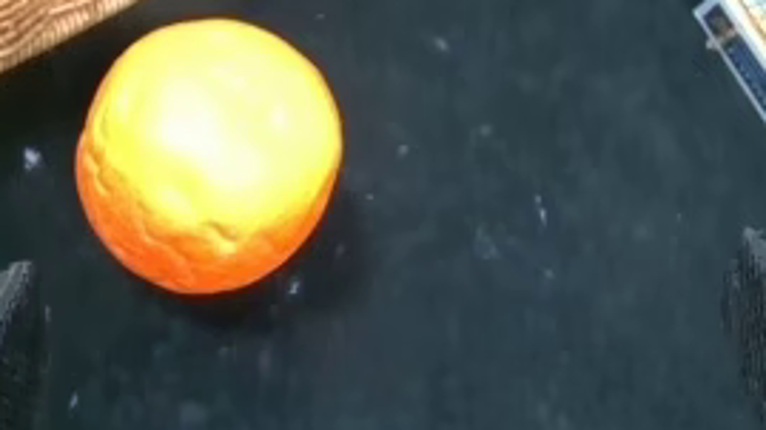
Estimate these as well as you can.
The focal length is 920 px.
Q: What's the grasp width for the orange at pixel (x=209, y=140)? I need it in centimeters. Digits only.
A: 6.5
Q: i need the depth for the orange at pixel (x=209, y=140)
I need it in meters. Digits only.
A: 0.230
